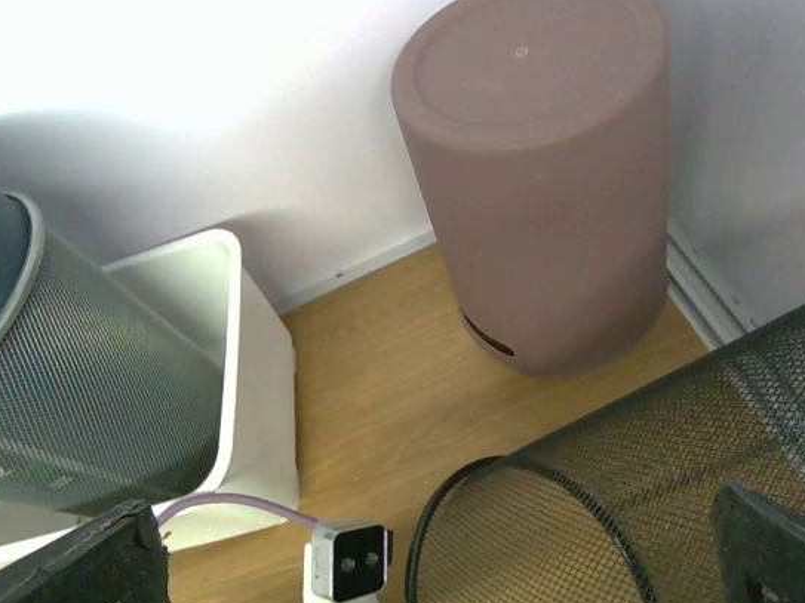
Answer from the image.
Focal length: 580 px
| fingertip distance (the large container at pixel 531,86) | 0.34 metres. |
